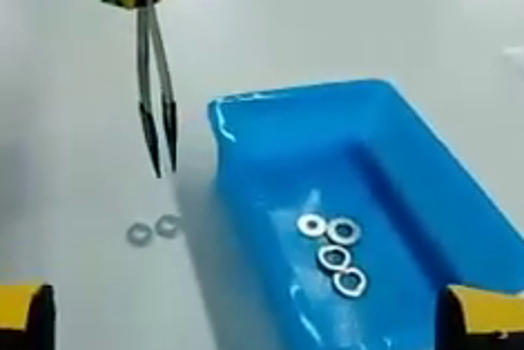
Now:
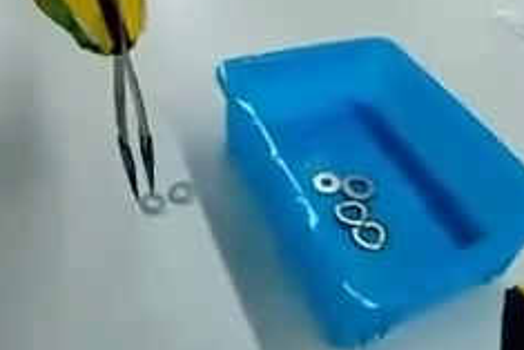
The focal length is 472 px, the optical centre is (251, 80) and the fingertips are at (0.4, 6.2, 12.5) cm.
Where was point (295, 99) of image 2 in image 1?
[288, 139]
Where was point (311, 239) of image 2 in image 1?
[291, 283]
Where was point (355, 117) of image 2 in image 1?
[348, 158]
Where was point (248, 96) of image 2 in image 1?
[241, 134]
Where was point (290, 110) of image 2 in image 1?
[283, 149]
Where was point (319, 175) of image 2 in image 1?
[305, 217]
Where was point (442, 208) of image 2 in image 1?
[426, 257]
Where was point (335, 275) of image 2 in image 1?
[312, 321]
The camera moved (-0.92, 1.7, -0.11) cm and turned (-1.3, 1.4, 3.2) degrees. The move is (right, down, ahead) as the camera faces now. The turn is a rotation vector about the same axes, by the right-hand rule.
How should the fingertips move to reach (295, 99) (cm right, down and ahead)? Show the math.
Match in image 1: (288, 139)
Lens distortion: small
With the camera's turn undone = (288, 139) rotated by (1.3, -1.4, -3.2) degrees = (279, 126)
Parallax in y = 126 − 99 = 27 px
Pixels from centre = 126 − 80 = 46 px
Depth = (focal length × move down − pixels from centre × move ahead) ÷ parallax = (472 × 1.7 − 46 × (-0.11)) ÷ 27 = (802.4 − (-5.06)) ÷ 27 = 807.46 ÷ 27 = 29.9 cm
Right of the camera = (x − centre x) × depth ÷ focal length = (295 − 251) × 29.9 ÷ 472 = 2.8 cm
Down from the camera = (y − centre y) × depth ÷ focal length = (99 − 80) × 29.9 ÷ 472 = 1.2 cm
From the fingertips = (right, down, depth) − fingertips = (2.8, 1.2, 29.9) − (0.4, 6.2, 12.5) = (2.4, -5.0, 17.4) cm
Would the fingertips close on that exact spot? no
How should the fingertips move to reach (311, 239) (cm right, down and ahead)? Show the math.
Match in image 1: (291, 283)
Lens distortion: too large to triangulate
Depth ≈ 18.4 cm
Right of the camera ≈ 2.4 cm
Down from the camera ≈ 6.5 cm
From the fingertips = (right, down, depth) − fingertips = (2.4, 6.5, 18.4) − (0.4, 6.2, 12.5) = (2.0, 0.3, 5.9) cm
Would the fingertips close on that exact spot? no
